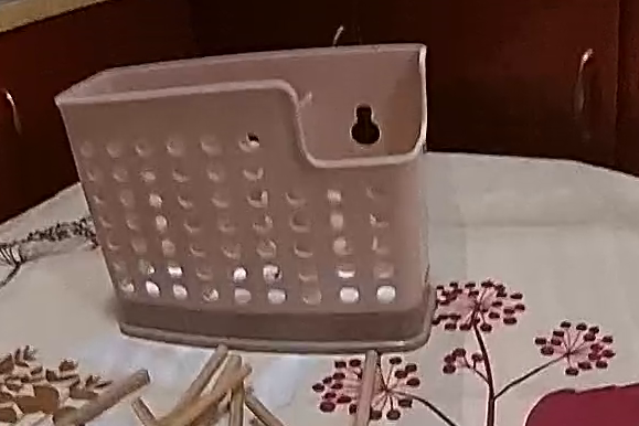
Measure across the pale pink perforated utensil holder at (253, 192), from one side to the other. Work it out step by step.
Actual span: about 15.8 cm
Opposite edges: (240, 55), (251, 345)
Apparent span = sqrt((251 - 240)^2 + (345 - 55)^2) = 290 px
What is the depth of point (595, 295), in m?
0.387
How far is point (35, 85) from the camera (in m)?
0.866
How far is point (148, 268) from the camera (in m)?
0.366
